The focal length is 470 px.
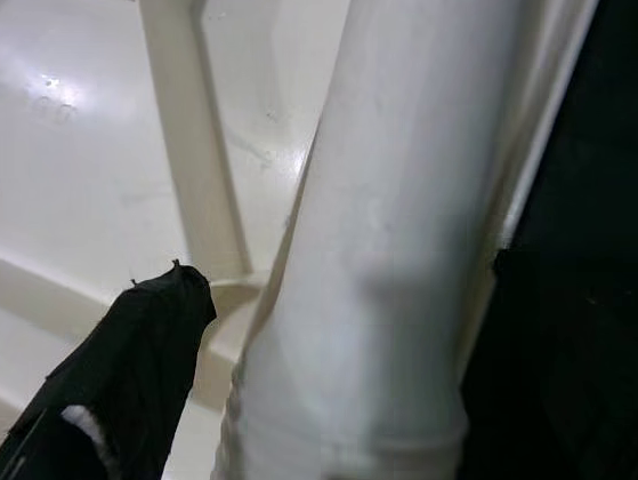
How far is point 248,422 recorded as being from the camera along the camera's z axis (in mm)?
92

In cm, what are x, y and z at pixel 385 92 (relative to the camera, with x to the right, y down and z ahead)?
(1.3, -3.0, 9.3)

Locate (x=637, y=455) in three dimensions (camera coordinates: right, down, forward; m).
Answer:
(0.044, 0.030, 0.064)

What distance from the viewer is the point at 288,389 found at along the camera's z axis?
0.09 meters

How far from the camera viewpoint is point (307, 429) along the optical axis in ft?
0.29

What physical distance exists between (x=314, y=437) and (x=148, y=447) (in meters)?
0.03

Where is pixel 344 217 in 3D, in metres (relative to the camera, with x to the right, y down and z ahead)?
(0.005, -0.004, 0.094)

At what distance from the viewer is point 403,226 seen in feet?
0.30

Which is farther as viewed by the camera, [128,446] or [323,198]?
[323,198]

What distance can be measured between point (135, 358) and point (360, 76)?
6.8 cm

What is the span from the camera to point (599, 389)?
0.234 feet

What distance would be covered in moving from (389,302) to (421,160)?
0.03 m

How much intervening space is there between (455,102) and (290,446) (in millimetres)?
75

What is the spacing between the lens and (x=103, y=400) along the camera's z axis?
6.4cm

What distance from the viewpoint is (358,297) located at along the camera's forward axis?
91 millimetres

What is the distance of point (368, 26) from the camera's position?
0.315ft

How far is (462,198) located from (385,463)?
5.4 cm

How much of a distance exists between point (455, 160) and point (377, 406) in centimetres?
5.1

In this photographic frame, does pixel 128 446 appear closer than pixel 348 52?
Yes

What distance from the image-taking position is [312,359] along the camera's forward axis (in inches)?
3.57
